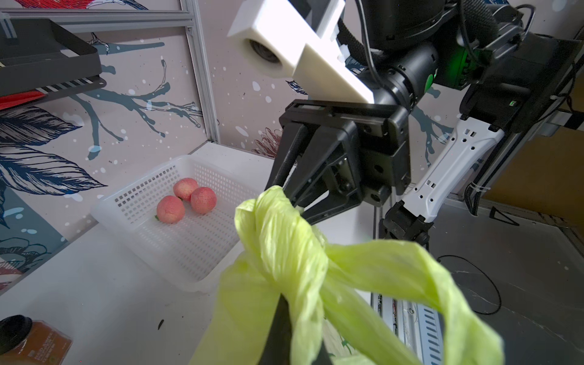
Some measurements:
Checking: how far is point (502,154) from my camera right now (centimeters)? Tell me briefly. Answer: Roughly 56.0 centimetres from the viewpoint.
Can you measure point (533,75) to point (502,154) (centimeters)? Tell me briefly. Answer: ~38.5 centimetres
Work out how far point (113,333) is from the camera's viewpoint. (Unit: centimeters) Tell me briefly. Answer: 37.0 centimetres, roughly.
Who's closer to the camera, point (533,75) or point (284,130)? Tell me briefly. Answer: Point (284,130) is nearer.
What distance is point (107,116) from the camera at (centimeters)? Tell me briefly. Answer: Approximately 56.9 centimetres.
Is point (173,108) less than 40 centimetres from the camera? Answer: No.
